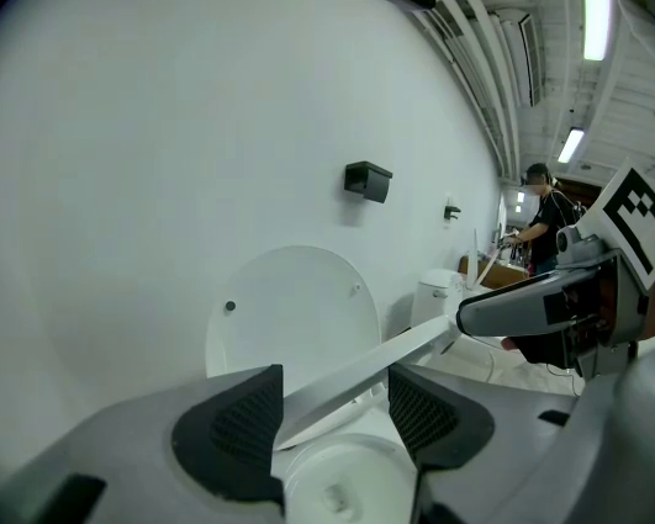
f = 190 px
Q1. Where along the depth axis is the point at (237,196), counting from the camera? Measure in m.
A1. Maybe 0.479 metres.

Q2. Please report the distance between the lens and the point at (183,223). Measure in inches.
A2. Depth: 16.0 inches.

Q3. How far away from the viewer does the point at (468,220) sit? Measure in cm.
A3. Roughly 182.3 centimetres from the viewpoint.

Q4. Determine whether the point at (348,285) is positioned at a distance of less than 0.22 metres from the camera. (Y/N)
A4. N.

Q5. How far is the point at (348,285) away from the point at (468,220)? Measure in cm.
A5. Looks like 220.6 centimetres.

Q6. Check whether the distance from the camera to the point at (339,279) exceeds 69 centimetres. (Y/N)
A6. N.

